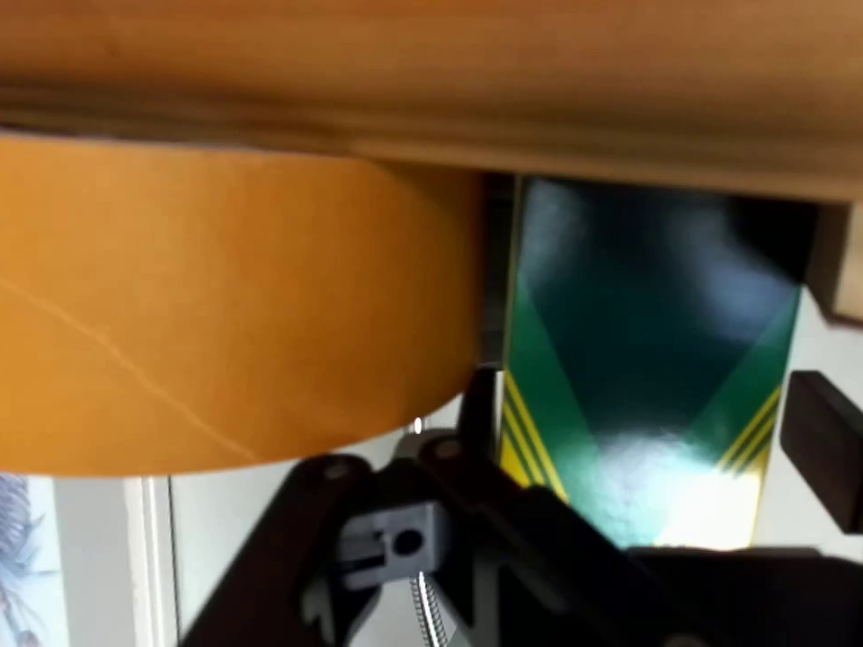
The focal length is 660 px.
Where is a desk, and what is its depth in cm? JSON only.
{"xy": [514, 82], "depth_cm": 7.6}
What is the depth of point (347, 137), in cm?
9.7
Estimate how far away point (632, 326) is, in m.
0.130
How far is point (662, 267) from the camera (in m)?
0.125
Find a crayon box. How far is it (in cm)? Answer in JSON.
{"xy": [648, 333], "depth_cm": 13.0}
